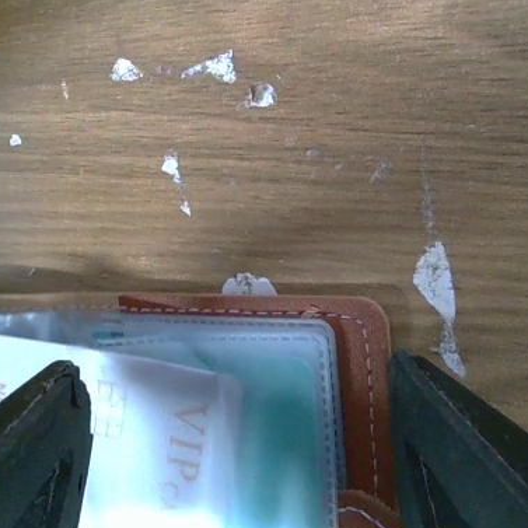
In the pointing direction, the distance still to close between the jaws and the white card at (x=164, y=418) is 0.2 inches.
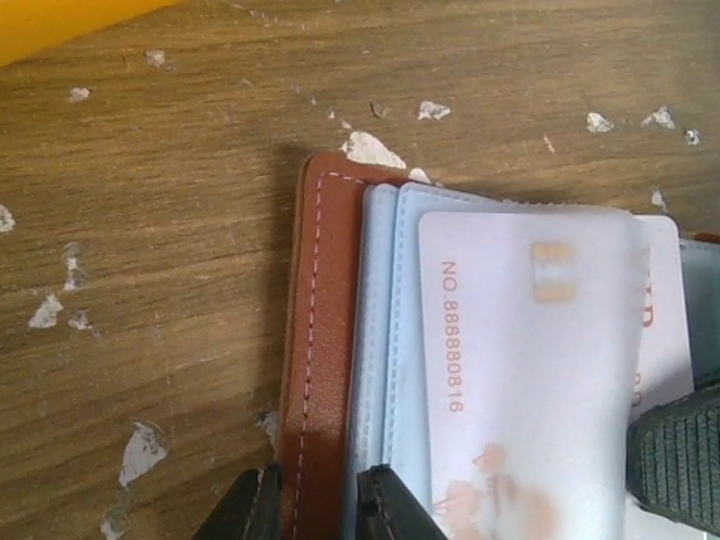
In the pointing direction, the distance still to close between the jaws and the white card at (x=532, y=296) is 1.1 inches.
